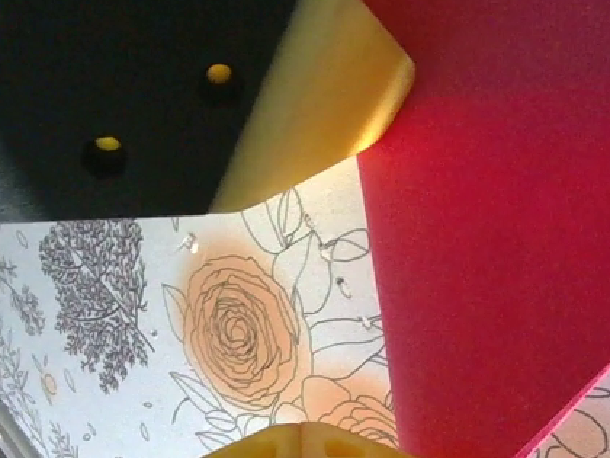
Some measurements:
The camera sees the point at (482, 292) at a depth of 9.5 cm.
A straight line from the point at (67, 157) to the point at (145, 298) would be 9.3 cm long.
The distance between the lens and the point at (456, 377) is 10.0 cm.
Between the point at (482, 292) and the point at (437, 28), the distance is 4.4 cm.
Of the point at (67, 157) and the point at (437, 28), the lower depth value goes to the point at (67, 157).
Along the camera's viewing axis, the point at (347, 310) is 11.5 cm out.
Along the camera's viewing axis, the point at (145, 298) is 15.6 cm out.
